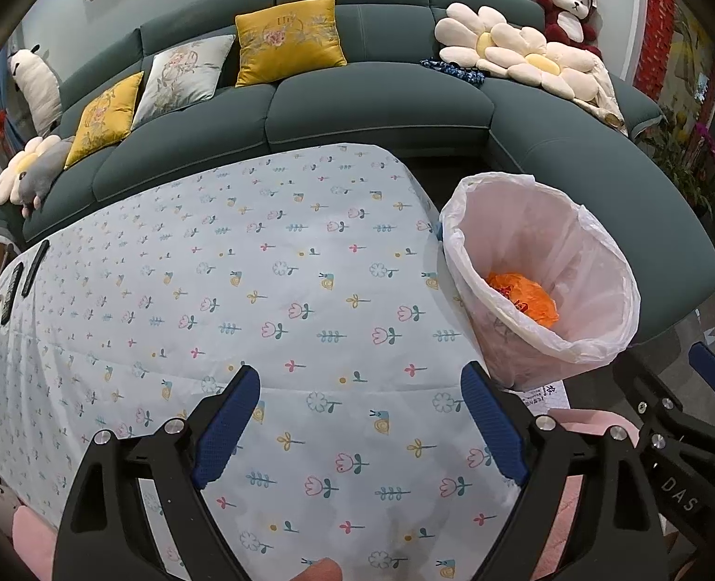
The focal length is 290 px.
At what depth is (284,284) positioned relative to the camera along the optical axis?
10.86 inches

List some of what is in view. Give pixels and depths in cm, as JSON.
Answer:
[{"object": "counter", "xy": [245, 282], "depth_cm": 28.0}]

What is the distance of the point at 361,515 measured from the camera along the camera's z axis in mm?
162

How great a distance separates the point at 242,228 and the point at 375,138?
593 millimetres

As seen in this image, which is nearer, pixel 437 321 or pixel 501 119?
pixel 437 321

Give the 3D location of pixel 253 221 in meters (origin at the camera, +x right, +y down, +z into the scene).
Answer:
(-0.127, -0.084, 0.330)

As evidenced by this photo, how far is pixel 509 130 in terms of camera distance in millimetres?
648

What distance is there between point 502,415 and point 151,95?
136.1 cm

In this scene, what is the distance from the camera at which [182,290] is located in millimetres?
279

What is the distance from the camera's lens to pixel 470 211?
328mm

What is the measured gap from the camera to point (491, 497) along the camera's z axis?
159 millimetres

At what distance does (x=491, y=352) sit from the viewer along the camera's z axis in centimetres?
25.9

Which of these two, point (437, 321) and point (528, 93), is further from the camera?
point (528, 93)

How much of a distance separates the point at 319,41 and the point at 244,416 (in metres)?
1.191

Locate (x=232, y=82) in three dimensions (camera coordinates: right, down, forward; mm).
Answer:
(-521, -860, 881)

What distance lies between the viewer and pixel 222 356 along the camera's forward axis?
23.6 centimetres

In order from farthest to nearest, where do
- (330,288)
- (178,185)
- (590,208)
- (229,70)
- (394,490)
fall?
1. (229,70)
2. (590,208)
3. (178,185)
4. (330,288)
5. (394,490)

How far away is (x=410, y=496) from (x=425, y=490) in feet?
0.038
